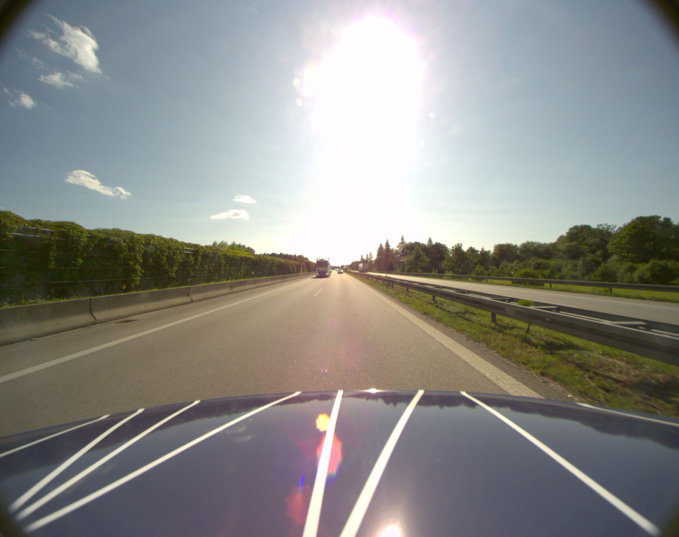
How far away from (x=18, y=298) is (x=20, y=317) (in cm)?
245

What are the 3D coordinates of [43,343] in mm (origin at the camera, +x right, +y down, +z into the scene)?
(-7830, 1885, 6275)

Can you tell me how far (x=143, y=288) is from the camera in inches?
479

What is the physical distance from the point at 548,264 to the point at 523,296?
7181 centimetres

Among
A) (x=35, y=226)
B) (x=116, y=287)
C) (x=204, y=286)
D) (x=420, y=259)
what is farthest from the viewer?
(x=420, y=259)

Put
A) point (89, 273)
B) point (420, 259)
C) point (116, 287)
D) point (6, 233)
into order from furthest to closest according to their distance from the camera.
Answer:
point (420, 259), point (116, 287), point (89, 273), point (6, 233)

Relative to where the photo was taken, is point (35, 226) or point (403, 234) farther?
point (403, 234)

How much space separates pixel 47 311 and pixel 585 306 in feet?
62.0

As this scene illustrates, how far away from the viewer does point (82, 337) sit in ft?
22.1

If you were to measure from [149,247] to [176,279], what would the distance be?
9.44 feet

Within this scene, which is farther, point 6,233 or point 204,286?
point 204,286

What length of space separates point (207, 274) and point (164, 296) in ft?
22.5

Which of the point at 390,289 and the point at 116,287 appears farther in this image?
the point at 390,289

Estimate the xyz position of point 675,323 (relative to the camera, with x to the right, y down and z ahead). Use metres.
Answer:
(10.03, 1.56, 7.14)

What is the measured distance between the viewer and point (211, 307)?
454 inches

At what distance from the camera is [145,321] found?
8.69 metres

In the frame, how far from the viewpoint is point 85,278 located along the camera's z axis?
9.23 meters

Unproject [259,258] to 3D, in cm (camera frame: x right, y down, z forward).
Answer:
(-960, -149, 2801)

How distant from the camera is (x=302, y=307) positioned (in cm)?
1067

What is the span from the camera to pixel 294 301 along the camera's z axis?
12533 millimetres

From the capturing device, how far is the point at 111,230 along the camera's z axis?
10.6 metres

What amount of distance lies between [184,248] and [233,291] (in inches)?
170

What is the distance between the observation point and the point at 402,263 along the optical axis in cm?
7522
